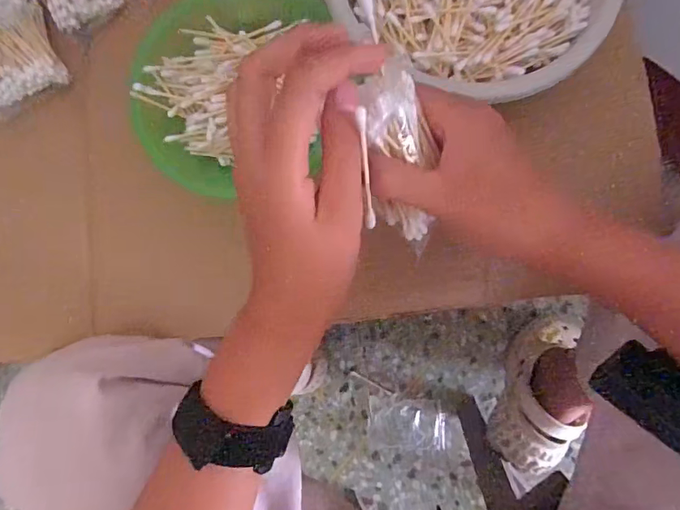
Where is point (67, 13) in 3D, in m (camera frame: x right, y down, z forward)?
(-0.216, -0.192, 0.377)

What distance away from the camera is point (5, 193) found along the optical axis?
0.39 meters

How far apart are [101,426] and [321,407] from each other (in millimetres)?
530

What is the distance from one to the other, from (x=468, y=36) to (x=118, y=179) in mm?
304

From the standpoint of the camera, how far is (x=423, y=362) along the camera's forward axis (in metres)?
0.77

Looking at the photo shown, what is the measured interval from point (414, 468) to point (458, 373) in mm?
164

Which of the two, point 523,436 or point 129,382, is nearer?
point 129,382

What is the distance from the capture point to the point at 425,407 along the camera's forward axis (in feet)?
2.49

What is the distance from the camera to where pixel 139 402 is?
288 millimetres

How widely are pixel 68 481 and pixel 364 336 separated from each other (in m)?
0.54

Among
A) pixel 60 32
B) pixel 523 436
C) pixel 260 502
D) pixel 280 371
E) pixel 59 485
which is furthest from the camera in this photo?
pixel 523 436

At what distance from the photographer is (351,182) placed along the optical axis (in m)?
0.22

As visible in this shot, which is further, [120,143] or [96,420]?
[120,143]

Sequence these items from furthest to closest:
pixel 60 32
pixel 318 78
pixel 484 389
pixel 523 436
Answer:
pixel 484 389, pixel 523 436, pixel 60 32, pixel 318 78

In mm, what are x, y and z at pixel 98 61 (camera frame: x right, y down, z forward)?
(-198, -159, 389)

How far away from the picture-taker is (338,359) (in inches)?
30.78

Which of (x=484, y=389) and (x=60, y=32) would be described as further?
(x=484, y=389)

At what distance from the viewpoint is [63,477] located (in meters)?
0.28

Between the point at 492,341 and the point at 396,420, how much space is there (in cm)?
19.7

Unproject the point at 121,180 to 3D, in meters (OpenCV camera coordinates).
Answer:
(-0.189, -0.064, 0.410)

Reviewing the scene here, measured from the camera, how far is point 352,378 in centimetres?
77.3

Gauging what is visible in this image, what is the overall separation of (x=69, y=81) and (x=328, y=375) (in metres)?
0.56

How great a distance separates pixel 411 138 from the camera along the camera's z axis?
0.24m
